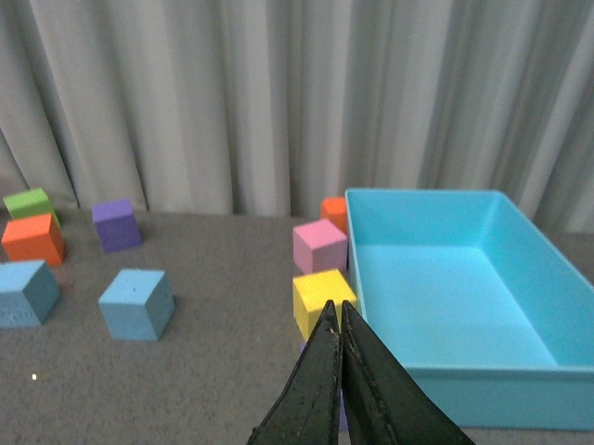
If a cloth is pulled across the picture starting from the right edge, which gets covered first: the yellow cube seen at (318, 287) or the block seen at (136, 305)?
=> the yellow cube
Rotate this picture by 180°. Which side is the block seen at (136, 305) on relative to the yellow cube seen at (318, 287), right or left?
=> right
